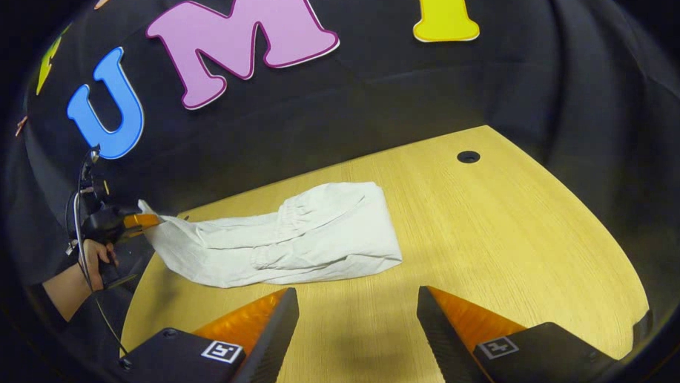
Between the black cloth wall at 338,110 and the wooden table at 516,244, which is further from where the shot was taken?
The black cloth wall.
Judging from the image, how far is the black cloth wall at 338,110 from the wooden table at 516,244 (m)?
0.463 m.
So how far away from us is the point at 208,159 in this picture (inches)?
21.7 in.
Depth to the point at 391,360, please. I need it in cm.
23.3 cm.
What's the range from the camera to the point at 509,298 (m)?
0.237 m.
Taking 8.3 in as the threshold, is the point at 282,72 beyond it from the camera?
Yes.
